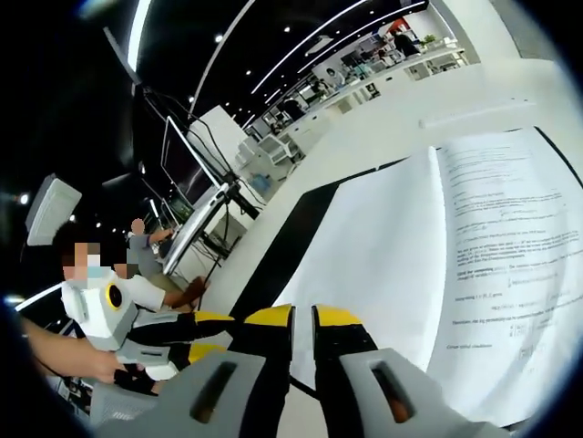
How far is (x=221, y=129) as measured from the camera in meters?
3.94

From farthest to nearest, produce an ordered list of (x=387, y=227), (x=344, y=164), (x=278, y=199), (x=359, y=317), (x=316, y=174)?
(x=278, y=199), (x=316, y=174), (x=344, y=164), (x=387, y=227), (x=359, y=317)

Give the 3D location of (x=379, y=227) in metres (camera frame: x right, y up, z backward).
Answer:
(0.087, -0.005, -0.198)

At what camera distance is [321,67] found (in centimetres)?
424.3

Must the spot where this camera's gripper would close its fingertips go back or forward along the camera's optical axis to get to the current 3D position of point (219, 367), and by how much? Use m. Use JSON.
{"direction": "back", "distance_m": 0.079}

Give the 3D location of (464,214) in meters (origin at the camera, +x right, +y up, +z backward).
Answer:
(0.142, 0.007, -0.120)

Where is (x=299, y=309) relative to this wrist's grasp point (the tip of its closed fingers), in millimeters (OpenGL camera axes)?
(-4, -32, -67)

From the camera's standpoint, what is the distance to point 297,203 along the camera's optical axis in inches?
16.57

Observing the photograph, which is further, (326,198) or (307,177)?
(307,177)

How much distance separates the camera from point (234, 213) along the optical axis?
1888 millimetres

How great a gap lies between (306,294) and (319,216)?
0.14 meters

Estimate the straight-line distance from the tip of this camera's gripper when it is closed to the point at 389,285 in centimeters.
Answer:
7.2

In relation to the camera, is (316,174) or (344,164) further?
(316,174)

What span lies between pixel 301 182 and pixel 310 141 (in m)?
2.35

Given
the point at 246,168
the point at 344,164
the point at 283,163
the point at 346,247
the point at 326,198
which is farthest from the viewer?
the point at 246,168

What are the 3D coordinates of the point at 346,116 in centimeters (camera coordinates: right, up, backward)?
(23.0, 51.8, -81.6)

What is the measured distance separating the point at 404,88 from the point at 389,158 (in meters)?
0.61

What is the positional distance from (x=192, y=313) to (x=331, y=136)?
2.335 ft

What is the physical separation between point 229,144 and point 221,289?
4380mm

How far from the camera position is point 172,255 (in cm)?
36.6

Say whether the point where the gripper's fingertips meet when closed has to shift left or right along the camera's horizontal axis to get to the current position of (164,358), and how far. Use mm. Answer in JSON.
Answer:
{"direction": "left", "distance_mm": 129}

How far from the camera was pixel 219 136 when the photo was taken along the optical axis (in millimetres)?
3914

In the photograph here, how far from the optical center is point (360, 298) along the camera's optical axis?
0.15 metres

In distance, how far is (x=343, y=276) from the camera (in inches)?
7.34

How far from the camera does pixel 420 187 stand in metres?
0.18

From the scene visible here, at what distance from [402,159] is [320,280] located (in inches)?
8.87

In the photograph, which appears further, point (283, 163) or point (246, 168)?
point (246, 168)
